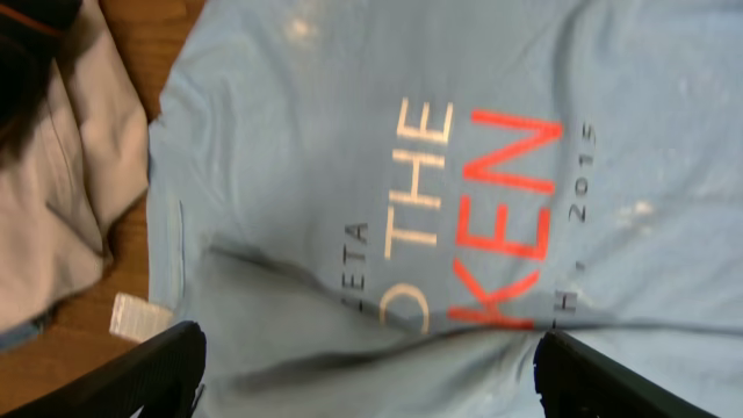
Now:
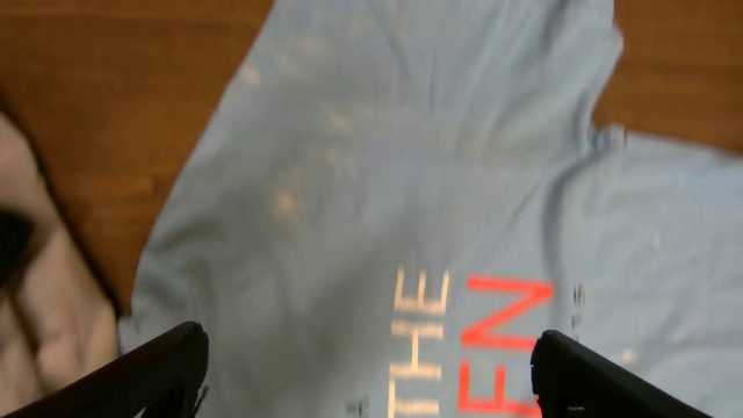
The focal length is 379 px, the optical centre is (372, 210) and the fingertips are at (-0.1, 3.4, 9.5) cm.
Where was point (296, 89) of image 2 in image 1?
out of view
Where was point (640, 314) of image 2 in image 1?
[657, 163]
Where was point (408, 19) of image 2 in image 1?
out of view
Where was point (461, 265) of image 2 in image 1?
[466, 99]
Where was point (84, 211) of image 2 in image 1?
[127, 31]
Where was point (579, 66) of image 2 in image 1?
out of view
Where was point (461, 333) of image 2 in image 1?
[463, 168]
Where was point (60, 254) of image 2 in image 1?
[104, 52]
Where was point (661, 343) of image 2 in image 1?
[681, 196]
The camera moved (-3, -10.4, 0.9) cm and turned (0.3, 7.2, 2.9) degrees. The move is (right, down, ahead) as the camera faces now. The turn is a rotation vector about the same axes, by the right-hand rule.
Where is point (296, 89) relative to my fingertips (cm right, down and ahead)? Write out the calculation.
In image 1: out of view, so can't triangulate
Depth by eye ≈ 21.7 cm
Right of the camera = (x − centre x) × depth / focal length = (296 − 372) × 21.7 / 379 = -4.4 cm
Down from the camera = (y − centre y) × depth / focal length = (89 − 210) × 21.7 / 379 = -6.9 cm
From the fingertips = (right, down, depth) − fingertips = (-4.4, -6.9, 21.7) − (-0.1, 3.4, 9.5) = (-4.3, -10.3, 12.2) cm
Between the fingers? no
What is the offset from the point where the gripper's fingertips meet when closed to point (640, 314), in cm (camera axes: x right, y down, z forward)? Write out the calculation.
In image 1: (657, 163)
Lens distortion: small
Corrected for the turn = (657, 163) rotated by (-0.3, -7.2, -2.9) degrees = (586, 157)
Parallax in y = 157 − 314 = -157 px
Pixels from centre = 157 − 210 = -53 px
Depth = (focal length × move down − pixels from centre × move ahead) / parallax = (379 × (-10.4) − (-53) × 0.9) / (-157) = (-3941.6 − (-47.7)) / (-157) = -3893.9 / (-157) = 24.8 cm
Right of the camera ≈ 17.8 cm
Down from the camera ≈ 6.9 cm
From the fingertips = (right, down, depth) − fingertips = (17.8, 6.9, 24.8) − (-0.1, 3.4, 9.5) = (17.9, 3.5, 15.3) cm
Between the fingers? no
